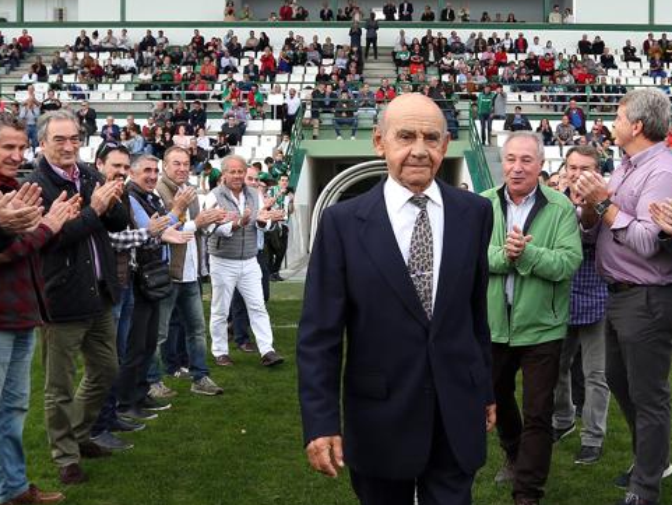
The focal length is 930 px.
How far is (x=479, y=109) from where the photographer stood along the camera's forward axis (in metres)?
25.5

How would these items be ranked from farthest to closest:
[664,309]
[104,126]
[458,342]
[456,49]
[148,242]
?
1. [456,49]
2. [104,126]
3. [148,242]
4. [664,309]
5. [458,342]

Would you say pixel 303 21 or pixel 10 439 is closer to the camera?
pixel 10 439

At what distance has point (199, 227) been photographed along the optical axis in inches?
316

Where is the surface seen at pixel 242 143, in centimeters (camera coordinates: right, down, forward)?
(-239, -286, 2502)

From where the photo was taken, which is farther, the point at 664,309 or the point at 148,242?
the point at 148,242

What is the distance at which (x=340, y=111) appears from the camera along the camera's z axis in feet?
84.8

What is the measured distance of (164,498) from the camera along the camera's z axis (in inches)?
222

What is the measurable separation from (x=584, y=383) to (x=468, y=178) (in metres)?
15.2

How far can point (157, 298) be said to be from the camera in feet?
23.6

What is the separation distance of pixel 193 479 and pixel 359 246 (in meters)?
3.46

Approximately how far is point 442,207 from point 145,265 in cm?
437

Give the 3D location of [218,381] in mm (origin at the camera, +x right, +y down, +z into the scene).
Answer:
(-1100, 1238, 8997)

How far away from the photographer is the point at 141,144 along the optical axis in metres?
19.3

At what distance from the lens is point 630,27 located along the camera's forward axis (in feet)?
114

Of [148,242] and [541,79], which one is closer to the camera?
[148,242]

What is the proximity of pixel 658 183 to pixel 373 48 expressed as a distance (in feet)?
99.8

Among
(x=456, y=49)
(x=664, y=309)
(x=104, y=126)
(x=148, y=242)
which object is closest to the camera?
(x=664, y=309)

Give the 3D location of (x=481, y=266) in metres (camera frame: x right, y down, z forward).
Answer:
(0.51, 0.05, 3.17)

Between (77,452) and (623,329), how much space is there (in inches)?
138

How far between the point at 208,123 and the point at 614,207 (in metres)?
23.3

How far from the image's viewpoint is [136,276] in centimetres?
709

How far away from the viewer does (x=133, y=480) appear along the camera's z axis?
601cm
